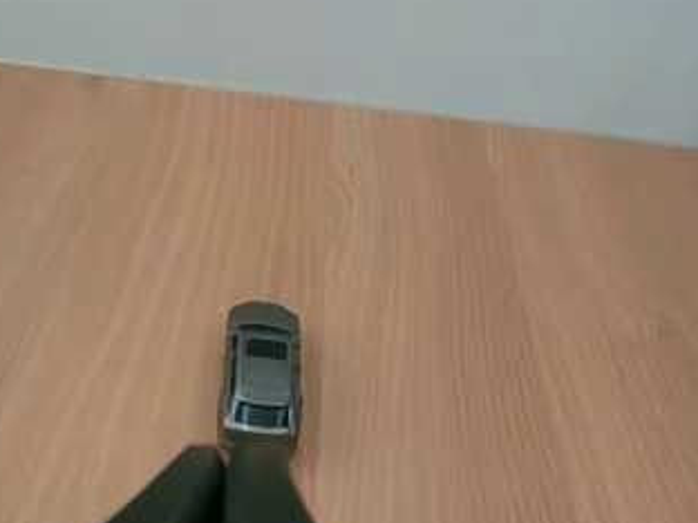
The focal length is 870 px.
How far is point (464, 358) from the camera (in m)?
0.330
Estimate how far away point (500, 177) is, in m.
0.444
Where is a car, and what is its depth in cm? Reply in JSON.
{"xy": [262, 403], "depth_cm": 27.1}
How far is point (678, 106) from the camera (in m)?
0.487
